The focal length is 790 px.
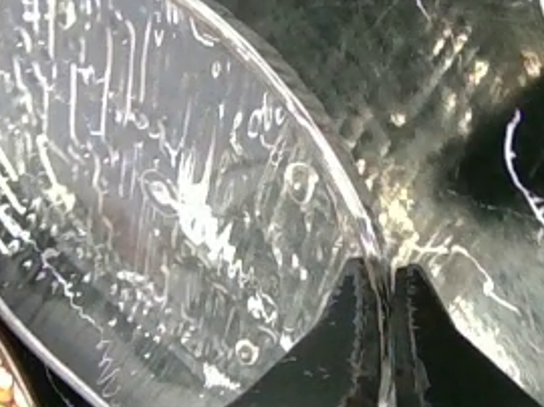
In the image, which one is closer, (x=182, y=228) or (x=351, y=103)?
(x=351, y=103)

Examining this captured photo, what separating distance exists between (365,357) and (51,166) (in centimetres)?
13.2

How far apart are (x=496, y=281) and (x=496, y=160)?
27mm

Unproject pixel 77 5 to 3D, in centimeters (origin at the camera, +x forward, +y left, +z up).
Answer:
(17.2, 4.0, 4.2)

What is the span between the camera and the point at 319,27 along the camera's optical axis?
0.501 ft

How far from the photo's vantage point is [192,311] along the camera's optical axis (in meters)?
0.21

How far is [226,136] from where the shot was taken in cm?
17.1

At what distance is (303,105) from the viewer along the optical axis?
156 millimetres

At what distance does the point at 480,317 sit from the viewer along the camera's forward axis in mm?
164

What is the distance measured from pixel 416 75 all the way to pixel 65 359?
0.432 feet

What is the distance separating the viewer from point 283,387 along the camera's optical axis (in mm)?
87

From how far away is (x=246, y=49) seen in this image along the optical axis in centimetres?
15.8

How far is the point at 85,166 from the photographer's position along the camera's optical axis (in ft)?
0.66

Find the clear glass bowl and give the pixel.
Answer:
[129,150]

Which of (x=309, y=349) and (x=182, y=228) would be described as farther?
(x=182, y=228)

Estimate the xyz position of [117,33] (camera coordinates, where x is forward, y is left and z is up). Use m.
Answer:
(0.170, 0.031, 0.036)

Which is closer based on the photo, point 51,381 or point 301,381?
point 301,381

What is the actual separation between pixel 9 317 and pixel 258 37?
0.377 ft
